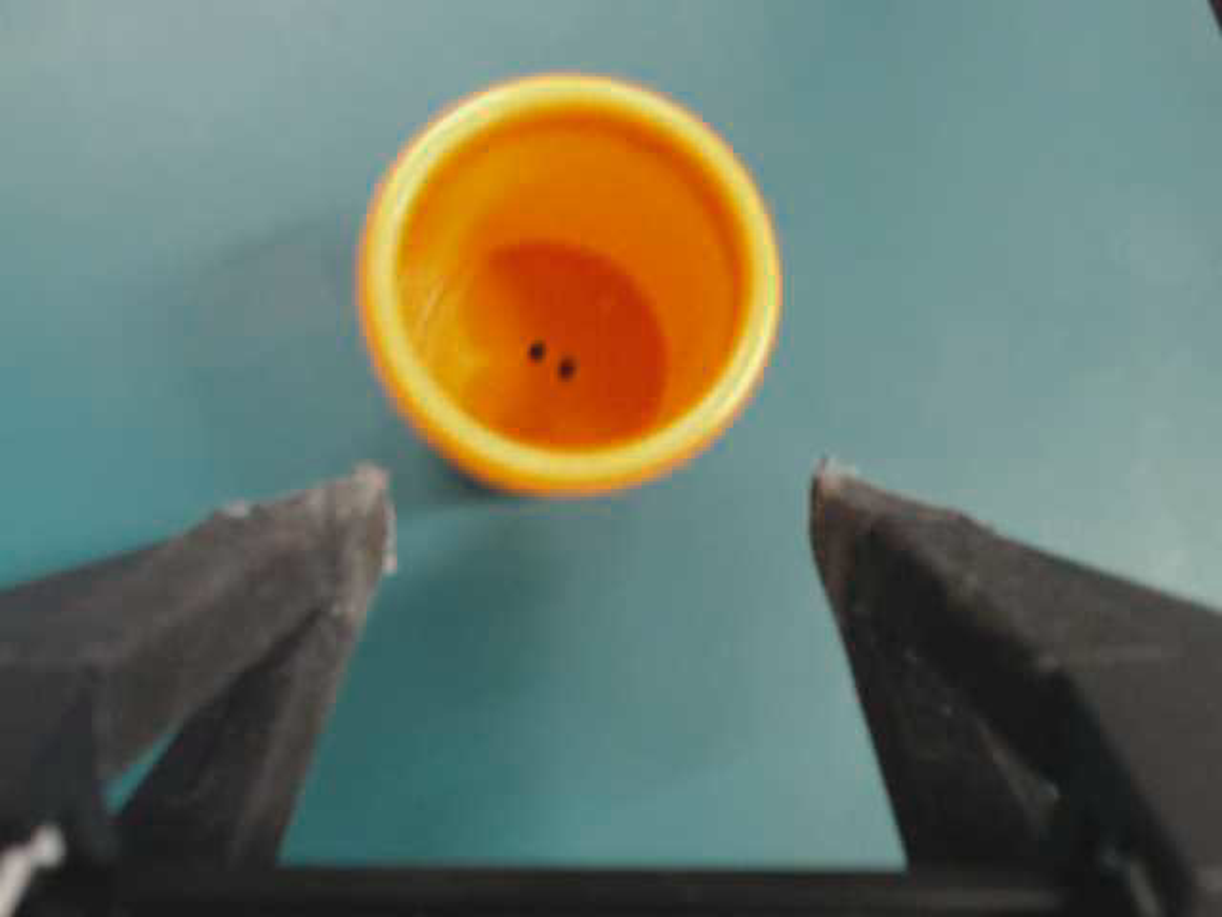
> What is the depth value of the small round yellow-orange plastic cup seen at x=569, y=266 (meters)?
0.212 m
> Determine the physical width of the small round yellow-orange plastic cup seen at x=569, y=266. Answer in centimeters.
5.9 cm
